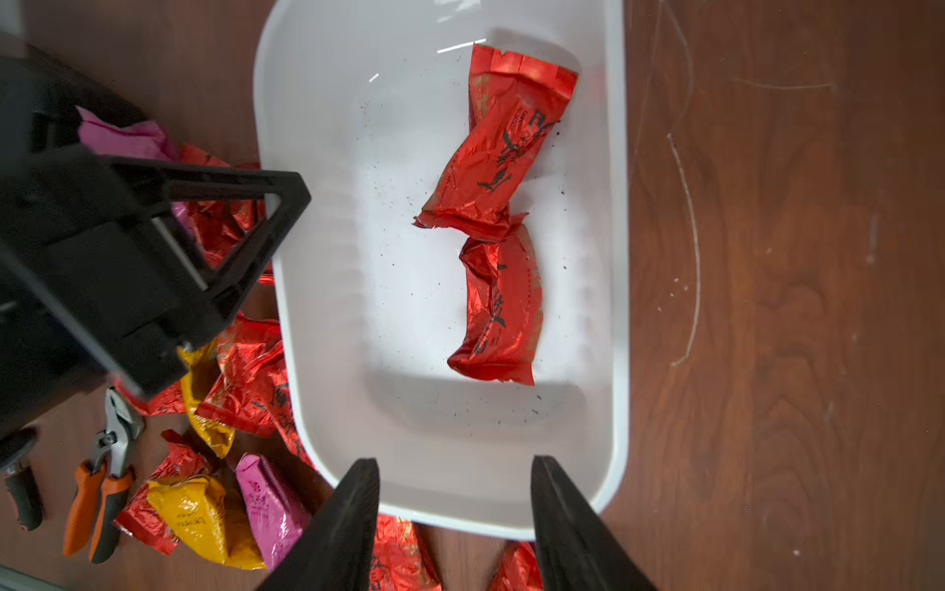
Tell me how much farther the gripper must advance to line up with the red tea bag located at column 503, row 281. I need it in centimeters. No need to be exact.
9 centimeters or so.

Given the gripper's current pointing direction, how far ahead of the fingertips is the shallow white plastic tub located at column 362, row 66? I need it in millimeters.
Still 171 millimeters.

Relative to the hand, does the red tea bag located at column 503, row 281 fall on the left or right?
I'd say right.

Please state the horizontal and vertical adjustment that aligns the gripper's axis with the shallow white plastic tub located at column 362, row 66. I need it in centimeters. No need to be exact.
It's 6 centimeters left and 11 centimeters up in the gripper's frame.

